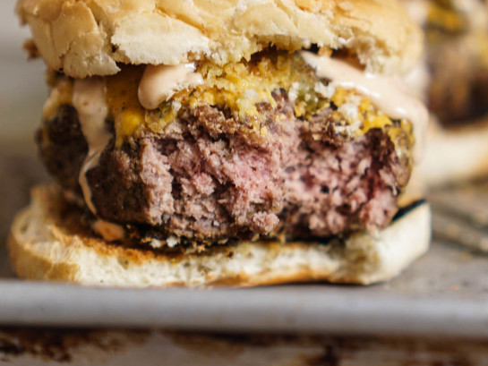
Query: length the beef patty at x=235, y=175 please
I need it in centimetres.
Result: 9.0 cm
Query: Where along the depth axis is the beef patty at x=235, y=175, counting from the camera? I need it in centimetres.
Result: 32.4 cm
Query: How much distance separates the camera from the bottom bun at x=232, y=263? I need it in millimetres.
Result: 332 mm
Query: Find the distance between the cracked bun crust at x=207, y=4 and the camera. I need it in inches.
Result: 12.6 in
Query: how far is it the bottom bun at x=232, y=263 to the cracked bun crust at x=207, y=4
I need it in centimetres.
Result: 6.6 cm
